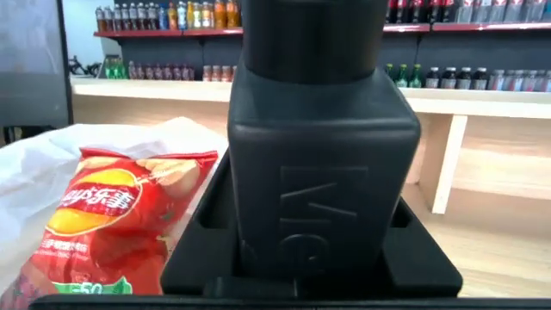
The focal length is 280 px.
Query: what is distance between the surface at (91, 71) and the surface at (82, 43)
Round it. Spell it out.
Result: twenty centimetres
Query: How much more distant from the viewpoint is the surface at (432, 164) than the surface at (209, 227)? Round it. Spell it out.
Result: thirty-five centimetres
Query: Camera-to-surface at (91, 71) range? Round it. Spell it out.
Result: two hundred seventeen centimetres
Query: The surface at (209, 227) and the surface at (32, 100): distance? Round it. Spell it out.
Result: sixty-five centimetres
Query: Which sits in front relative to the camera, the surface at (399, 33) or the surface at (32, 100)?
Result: the surface at (32, 100)
